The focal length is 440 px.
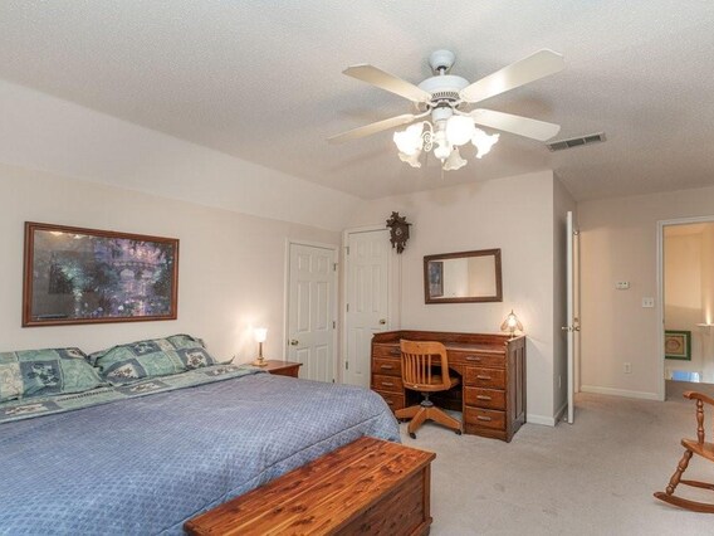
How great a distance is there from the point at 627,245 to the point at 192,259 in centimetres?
494

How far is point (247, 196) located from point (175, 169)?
83 centimetres

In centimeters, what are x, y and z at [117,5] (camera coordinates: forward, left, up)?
(173, 96, 105)

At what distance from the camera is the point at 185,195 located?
12.2 feet

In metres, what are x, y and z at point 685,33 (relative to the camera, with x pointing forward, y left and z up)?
(1.97, -1.42, 1.02)

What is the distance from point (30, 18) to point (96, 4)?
33 cm

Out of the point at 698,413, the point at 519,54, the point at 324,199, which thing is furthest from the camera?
the point at 324,199

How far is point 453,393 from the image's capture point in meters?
4.61

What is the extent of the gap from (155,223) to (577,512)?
11.6ft

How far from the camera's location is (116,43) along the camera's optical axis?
1990mm

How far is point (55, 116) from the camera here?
262 centimetres

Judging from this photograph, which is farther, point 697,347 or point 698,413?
point 697,347

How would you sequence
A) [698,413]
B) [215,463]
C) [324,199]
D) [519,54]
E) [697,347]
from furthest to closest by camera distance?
[697,347] → [324,199] → [698,413] → [519,54] → [215,463]

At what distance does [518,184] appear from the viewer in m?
4.42

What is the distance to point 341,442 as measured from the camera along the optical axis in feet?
7.52

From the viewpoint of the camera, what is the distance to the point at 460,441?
3743mm

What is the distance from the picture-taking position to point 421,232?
504 centimetres

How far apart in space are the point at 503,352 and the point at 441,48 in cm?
258

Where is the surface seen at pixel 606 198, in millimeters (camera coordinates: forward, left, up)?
(5479, -3024, 848)

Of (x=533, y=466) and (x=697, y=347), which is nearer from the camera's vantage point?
(x=533, y=466)

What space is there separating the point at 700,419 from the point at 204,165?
3.82m

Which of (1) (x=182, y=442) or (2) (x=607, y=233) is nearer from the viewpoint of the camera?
(1) (x=182, y=442)

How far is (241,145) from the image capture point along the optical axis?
3419mm
